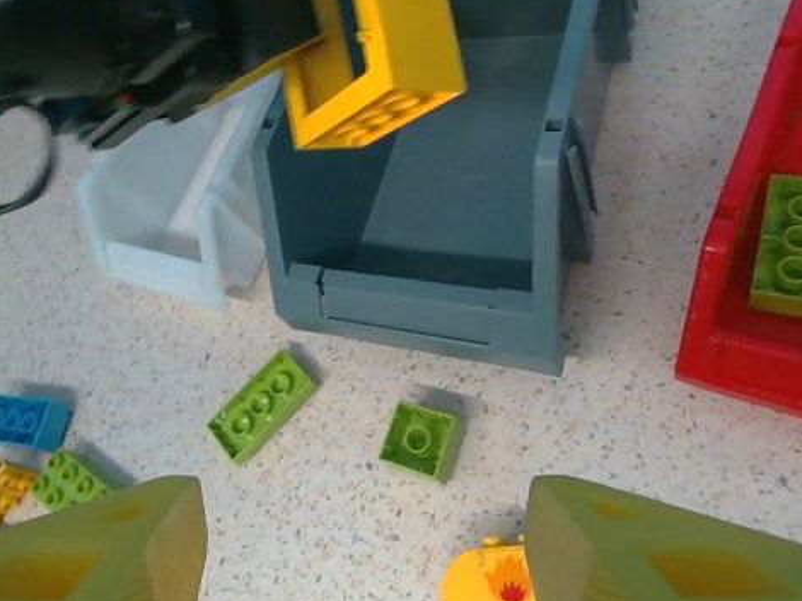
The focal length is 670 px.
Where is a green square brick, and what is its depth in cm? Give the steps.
Location: (422, 443)
Edge pixels: (390, 429), (456, 451)
Size in the image = sqrt((456 - 390)^2 + (451 - 429)^2) = 70 px
Actual size ≈ 3.5 cm
Distance from the camera = focal length * actual size / size in the image = 670 * 3.5 / 70 = 33.5 cm
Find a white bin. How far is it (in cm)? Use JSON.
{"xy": [168, 202], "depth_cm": 49.9}
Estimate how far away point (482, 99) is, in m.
0.43
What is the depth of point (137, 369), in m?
0.45
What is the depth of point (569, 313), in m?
0.35
